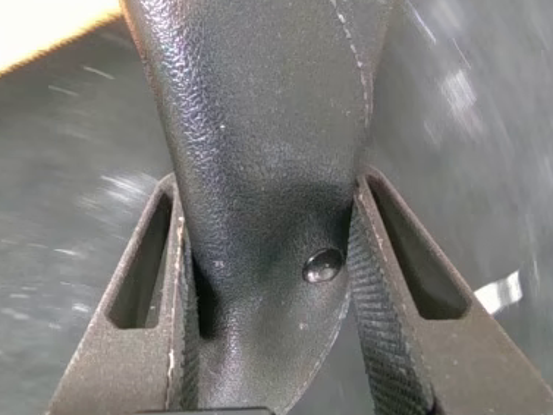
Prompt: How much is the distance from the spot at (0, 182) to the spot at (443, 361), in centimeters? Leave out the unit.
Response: 22.1

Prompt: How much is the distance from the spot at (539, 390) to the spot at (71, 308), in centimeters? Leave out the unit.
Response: 21.8

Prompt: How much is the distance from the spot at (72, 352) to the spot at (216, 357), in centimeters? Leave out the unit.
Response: 16.6

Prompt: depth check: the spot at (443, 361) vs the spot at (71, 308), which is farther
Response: spot at (71, 308)

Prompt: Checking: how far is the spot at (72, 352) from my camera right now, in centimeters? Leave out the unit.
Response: 23.8

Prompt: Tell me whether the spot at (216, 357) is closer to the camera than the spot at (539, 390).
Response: no

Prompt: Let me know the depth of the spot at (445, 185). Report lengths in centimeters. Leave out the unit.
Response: 25.2

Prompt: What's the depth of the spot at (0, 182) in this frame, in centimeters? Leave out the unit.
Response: 22.1

